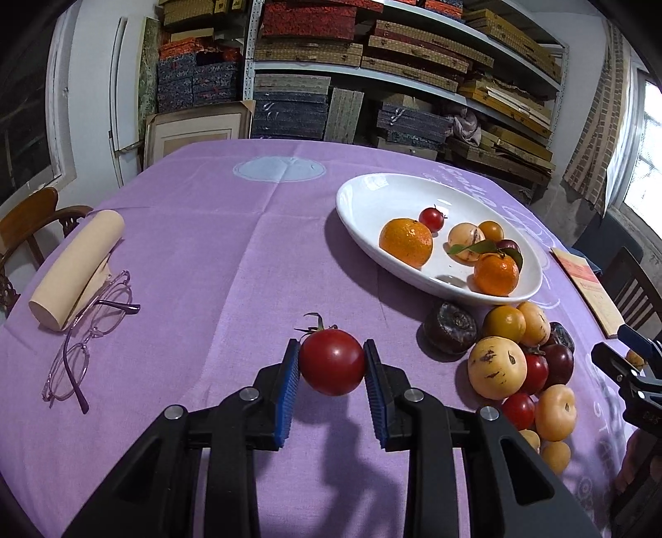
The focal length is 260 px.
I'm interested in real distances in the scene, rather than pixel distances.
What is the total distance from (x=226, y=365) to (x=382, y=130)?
54.55 inches

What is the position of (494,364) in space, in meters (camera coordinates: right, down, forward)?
(0.099, 0.050, 0.128)

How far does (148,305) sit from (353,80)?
1.465m

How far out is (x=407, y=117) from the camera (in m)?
1.113

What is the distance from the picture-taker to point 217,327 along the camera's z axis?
165 mm

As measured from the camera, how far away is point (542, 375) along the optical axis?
132 millimetres

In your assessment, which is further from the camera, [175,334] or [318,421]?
[175,334]

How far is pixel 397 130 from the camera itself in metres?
1.156

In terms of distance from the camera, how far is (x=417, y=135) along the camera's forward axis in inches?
46.03

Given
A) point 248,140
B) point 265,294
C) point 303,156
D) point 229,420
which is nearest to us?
point 229,420

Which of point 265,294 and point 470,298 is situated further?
point 265,294

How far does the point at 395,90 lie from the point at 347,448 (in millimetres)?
1568

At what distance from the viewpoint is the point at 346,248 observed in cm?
25.3

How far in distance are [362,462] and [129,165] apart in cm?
162.1

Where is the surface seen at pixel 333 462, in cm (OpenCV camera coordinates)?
(0.0, 9.6, 11.1)

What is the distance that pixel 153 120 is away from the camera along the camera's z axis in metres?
0.926

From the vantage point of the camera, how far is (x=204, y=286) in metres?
0.191
